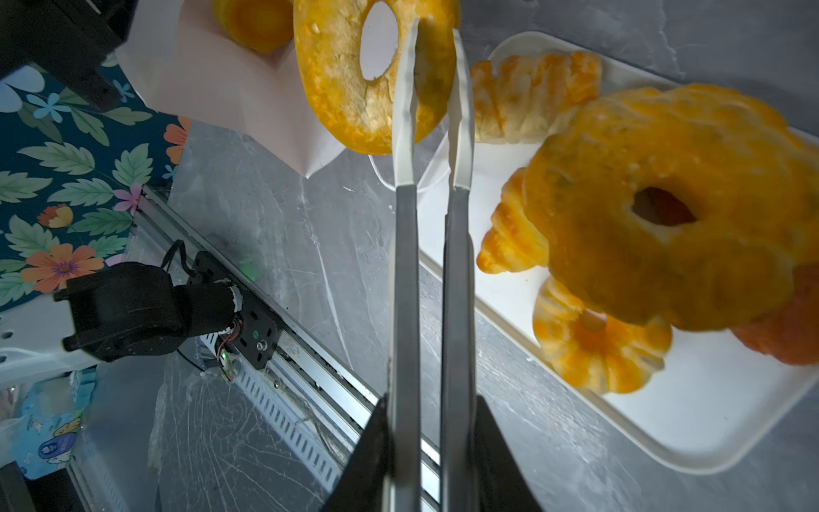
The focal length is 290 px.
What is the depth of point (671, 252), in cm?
14.7
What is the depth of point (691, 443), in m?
0.21
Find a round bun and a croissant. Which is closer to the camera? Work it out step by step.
Round bun: at (701, 143), depth ≈ 15.2 cm
Croissant: at (527, 102), depth ≈ 22.1 cm
Compare the depths: 15.2 < 22.1
Closer: round bun
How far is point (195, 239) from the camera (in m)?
0.46
